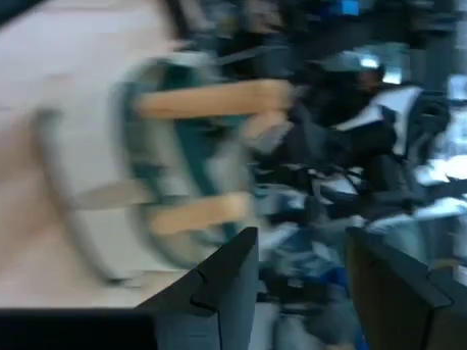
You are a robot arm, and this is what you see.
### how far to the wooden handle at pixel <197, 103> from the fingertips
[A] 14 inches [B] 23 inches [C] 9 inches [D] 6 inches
[D]

